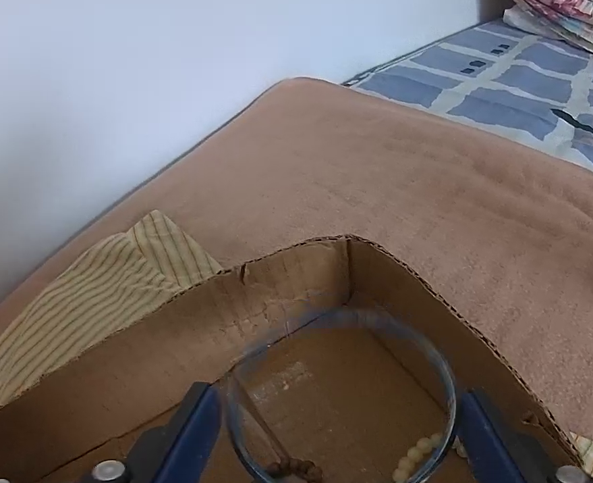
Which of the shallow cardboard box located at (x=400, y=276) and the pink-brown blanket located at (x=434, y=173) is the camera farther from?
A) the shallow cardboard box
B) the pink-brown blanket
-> B
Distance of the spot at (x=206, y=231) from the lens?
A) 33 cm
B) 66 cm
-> A
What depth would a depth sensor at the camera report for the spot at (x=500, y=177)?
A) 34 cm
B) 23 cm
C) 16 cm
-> A
